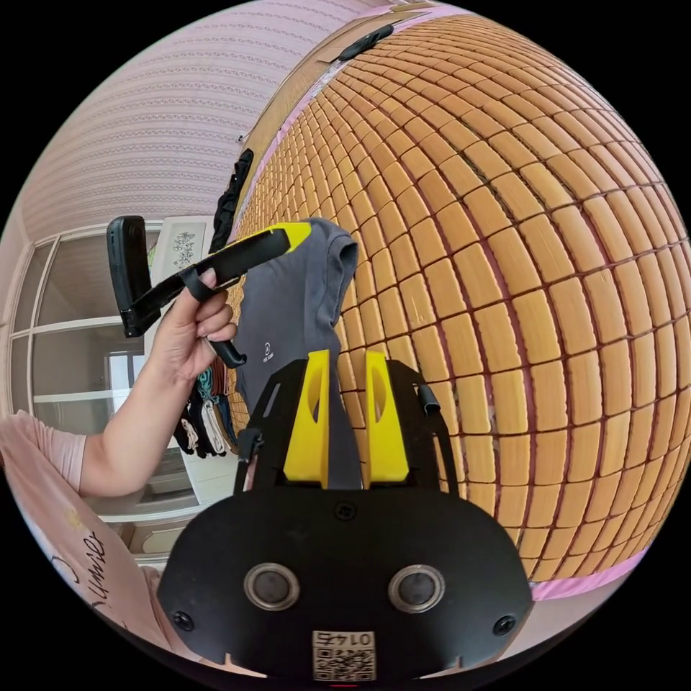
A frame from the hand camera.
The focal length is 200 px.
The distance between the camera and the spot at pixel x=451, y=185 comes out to 105 millimeters.
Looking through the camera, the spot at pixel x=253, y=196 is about 481 millimeters away.
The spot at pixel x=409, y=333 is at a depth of 149 millimeters.
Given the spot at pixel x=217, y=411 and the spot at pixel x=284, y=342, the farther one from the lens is the spot at pixel x=217, y=411.
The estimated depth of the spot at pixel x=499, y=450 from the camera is 98 millimeters.
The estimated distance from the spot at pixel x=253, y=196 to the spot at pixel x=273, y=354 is 528 millimeters.
